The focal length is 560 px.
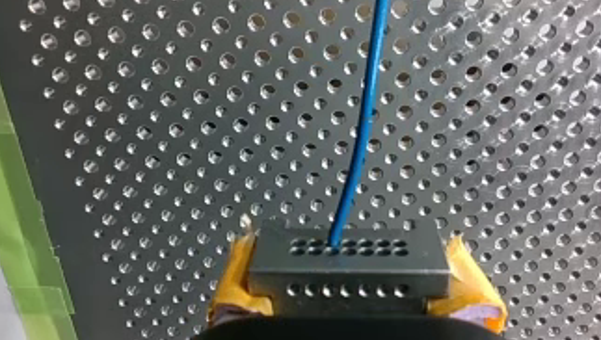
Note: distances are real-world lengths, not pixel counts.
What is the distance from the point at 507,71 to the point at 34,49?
272 mm

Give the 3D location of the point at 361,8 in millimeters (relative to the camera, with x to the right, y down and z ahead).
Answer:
(34, -89, 308)

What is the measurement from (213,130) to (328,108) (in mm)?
73

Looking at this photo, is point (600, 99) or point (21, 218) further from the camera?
point (21, 218)

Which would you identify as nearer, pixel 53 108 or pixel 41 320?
pixel 53 108

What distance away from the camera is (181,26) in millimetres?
322

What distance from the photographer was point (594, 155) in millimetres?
334

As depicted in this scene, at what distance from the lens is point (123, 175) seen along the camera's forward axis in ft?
1.210

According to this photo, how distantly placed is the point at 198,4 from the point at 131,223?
0.513 feet

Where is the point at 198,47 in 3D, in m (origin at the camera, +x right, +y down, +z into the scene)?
(-0.058, -0.070, 0.326)

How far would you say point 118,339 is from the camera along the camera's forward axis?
0.436 m

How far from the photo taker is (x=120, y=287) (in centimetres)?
41.2

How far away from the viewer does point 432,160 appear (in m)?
0.345

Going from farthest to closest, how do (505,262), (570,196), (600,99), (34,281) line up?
(34,281) > (505,262) > (570,196) > (600,99)

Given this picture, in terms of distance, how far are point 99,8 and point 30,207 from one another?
0.486 feet

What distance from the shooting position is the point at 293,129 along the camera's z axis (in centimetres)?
34.4

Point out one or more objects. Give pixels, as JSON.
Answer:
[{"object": "blue cable", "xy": [365, 106]}, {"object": "dark grey connector", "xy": [348, 261]}]

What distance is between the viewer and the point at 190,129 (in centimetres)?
35.0
